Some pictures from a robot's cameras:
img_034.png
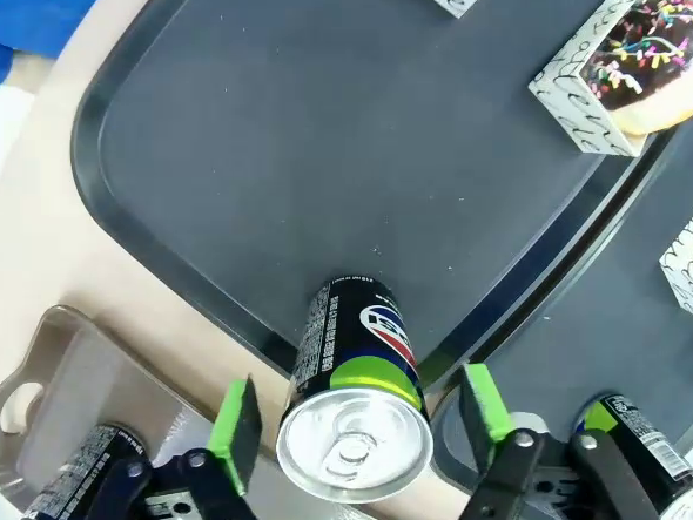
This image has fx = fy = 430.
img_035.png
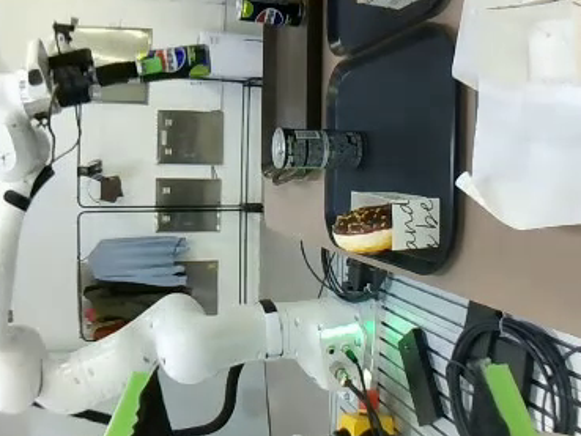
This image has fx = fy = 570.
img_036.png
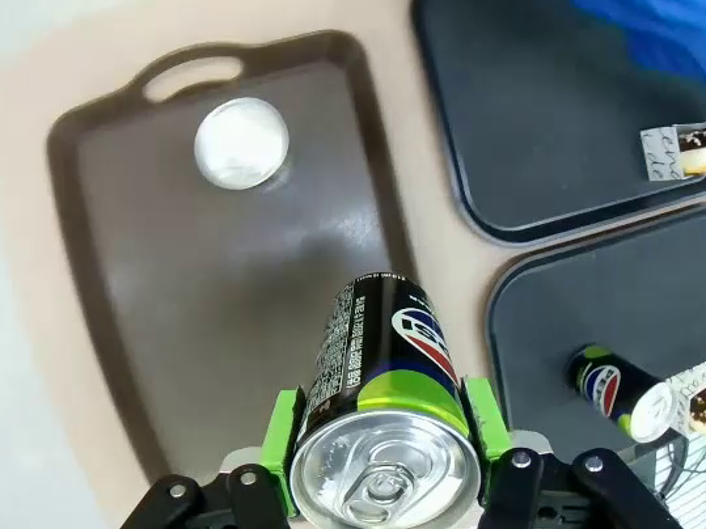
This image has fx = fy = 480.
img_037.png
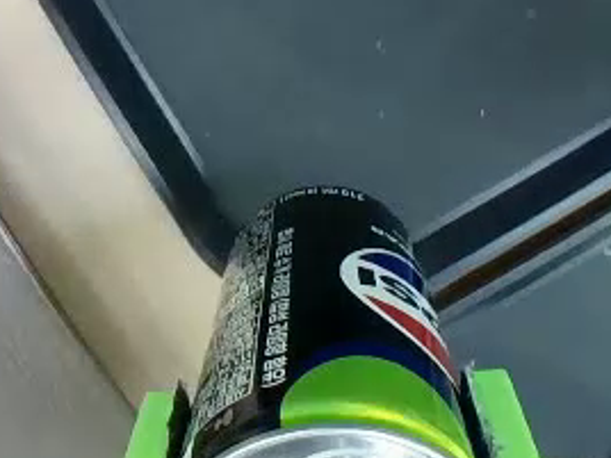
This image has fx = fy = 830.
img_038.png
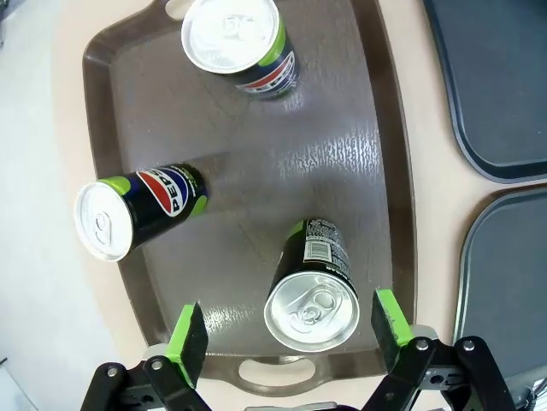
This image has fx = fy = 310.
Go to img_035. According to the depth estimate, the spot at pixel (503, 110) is 43 centimetres from the camera.
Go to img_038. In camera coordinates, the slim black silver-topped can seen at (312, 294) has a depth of 16 centimetres.
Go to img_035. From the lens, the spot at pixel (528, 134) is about 41 centimetres away.
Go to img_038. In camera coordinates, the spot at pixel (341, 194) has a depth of 26 centimetres.
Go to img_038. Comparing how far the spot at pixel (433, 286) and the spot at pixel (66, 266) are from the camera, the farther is the spot at pixel (66, 266).
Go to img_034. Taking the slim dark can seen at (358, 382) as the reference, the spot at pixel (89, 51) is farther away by 8 centimetres.
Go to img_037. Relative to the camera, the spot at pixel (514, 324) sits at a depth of 30 centimetres.
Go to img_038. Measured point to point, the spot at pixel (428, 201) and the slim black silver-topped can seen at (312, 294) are 16 centimetres apart.
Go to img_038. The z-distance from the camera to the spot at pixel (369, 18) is 22 centimetres.
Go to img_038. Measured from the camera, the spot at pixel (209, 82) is 26 centimetres away.
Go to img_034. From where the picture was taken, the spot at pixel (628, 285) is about 24 centimetres away.
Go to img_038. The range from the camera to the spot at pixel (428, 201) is 25 centimetres.
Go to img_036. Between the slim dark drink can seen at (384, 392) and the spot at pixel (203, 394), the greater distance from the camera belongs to the spot at pixel (203, 394).
